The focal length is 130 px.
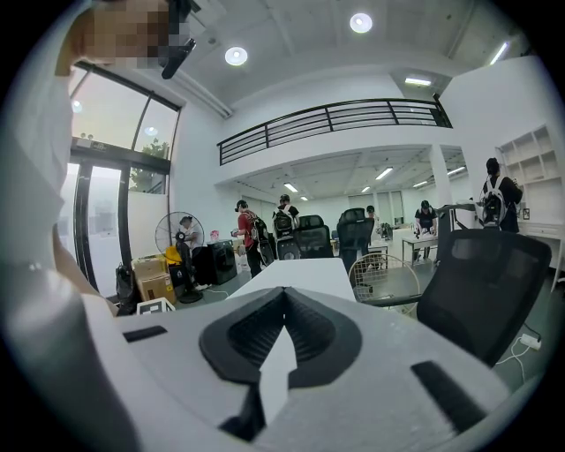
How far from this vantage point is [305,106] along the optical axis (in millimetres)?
2741

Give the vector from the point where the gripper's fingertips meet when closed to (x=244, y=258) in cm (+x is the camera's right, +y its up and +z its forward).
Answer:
(-101.6, -91.0, 325.1)

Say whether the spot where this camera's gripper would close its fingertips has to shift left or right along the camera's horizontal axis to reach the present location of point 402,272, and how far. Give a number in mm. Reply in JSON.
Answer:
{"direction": "right", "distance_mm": 2307}

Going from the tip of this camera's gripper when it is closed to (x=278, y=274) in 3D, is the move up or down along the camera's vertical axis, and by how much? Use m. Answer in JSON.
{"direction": "down", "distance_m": 0.316}

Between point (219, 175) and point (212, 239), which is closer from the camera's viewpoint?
point (212, 239)

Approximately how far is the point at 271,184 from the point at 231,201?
169.3 centimetres

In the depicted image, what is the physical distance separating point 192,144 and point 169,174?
100.0cm

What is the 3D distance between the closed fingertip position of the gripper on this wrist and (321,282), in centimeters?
69.0

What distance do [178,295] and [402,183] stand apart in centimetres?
848.6

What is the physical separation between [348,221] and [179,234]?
2639 mm

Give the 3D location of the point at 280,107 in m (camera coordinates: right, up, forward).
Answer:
(-0.096, 3.139, 2.979)

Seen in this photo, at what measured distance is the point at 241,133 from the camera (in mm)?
3335

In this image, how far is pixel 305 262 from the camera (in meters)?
1.085

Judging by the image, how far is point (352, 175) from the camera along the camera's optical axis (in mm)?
4251

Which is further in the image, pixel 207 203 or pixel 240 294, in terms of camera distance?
pixel 207 203

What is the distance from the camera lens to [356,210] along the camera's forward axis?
148.3cm

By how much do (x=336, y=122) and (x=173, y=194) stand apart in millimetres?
4063

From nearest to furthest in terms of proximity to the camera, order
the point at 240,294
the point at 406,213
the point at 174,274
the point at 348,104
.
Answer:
the point at 240,294, the point at 174,274, the point at 348,104, the point at 406,213

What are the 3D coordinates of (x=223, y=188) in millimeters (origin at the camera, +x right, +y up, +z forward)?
(-1868, 1037, 3868)

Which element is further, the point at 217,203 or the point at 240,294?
the point at 217,203

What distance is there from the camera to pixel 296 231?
5.352 feet

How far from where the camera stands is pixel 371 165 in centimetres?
349.0

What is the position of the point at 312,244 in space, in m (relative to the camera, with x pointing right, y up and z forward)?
(0.362, -0.289, 1.614)

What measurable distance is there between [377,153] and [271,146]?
269.4 cm

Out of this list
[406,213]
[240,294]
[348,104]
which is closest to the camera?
[240,294]

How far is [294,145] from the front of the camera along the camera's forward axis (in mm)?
2665

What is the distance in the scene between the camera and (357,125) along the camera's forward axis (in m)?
2.371
